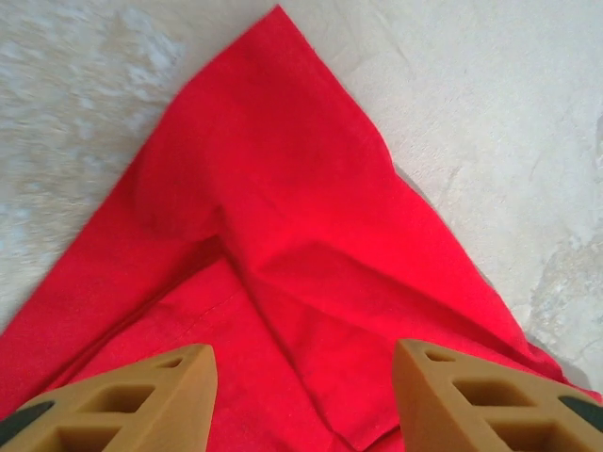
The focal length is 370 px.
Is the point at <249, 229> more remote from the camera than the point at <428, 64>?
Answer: no
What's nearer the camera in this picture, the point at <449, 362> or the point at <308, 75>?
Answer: the point at <449, 362>
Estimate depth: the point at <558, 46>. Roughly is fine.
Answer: 228 mm
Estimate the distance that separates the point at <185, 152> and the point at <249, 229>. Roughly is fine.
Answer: 38 mm
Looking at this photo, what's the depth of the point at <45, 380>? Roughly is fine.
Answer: 120 mm
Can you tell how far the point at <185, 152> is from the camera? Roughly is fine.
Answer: 131 mm
